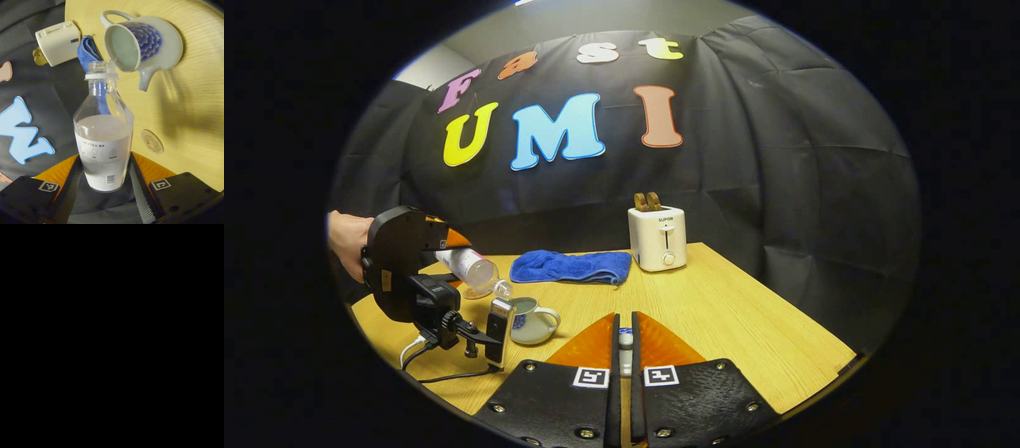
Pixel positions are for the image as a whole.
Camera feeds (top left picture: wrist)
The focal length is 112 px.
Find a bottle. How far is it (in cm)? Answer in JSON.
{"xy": [103, 136], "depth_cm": 9.0}
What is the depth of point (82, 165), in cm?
11.8
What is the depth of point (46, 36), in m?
0.28
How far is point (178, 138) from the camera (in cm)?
19.5
